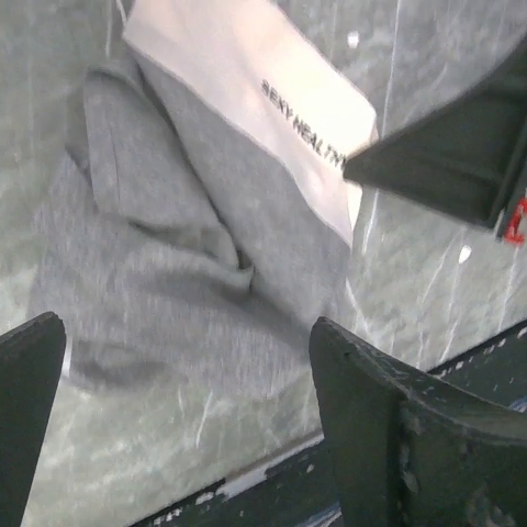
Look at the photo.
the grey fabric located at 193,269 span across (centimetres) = 15
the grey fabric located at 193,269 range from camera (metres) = 0.23
